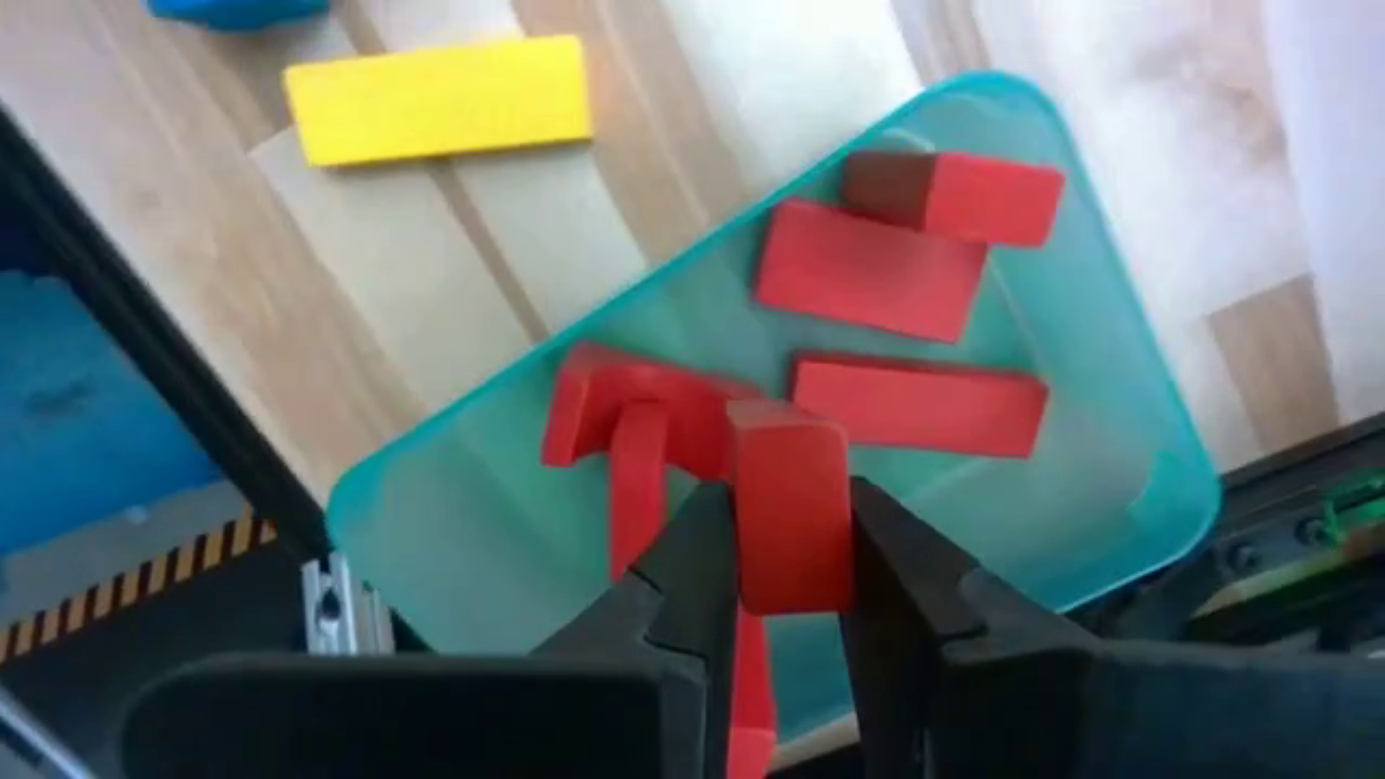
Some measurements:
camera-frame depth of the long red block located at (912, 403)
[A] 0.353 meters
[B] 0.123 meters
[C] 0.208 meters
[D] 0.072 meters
C
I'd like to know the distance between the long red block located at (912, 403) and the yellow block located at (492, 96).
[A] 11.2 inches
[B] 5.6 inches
B
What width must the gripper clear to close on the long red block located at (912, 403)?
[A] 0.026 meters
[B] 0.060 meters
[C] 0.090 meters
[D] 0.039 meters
A
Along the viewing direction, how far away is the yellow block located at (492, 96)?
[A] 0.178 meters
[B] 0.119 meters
A
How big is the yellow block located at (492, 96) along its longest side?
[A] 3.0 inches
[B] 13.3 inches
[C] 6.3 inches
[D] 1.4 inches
A
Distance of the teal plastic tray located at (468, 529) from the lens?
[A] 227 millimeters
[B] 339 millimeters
A
